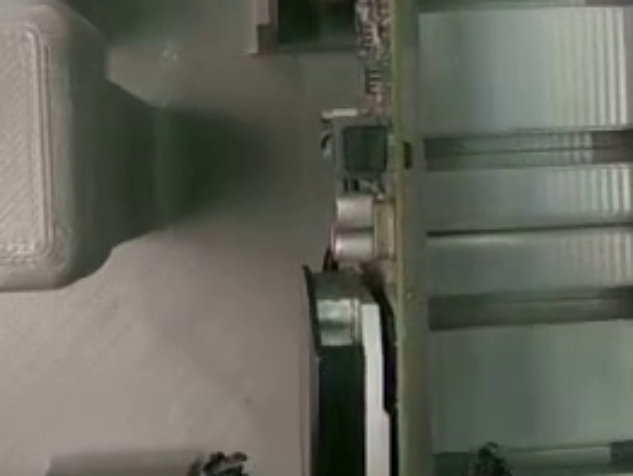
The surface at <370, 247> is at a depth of 16.2 cm.
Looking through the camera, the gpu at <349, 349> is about 15.9 cm away.
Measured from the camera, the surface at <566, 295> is 24.2 cm away.
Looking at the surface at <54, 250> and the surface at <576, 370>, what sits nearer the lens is the surface at <54, 250>.
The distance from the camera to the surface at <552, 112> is 23.8 cm.
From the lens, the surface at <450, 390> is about 24.2 cm away.
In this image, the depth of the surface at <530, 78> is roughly 23.8 cm.
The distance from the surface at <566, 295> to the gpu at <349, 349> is 10.1 cm.
